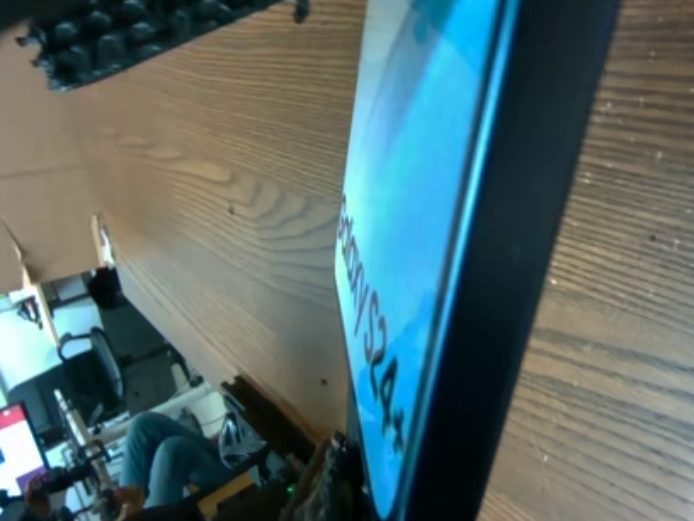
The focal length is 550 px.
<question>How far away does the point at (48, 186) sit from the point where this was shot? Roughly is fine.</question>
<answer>roughly 74 cm</answer>
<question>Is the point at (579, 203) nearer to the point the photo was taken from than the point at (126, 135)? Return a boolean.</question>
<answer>true</answer>
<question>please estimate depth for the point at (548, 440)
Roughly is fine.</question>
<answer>roughly 23 cm</answer>
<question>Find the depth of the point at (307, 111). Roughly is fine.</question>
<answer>roughly 30 cm</answer>
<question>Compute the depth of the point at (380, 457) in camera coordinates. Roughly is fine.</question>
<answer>roughly 7 cm</answer>
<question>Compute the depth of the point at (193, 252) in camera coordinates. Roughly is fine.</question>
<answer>roughly 52 cm</answer>
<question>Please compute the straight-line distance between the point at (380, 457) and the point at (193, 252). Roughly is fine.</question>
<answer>roughly 47 cm</answer>
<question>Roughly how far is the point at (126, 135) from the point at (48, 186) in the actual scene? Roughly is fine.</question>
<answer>roughly 24 cm</answer>
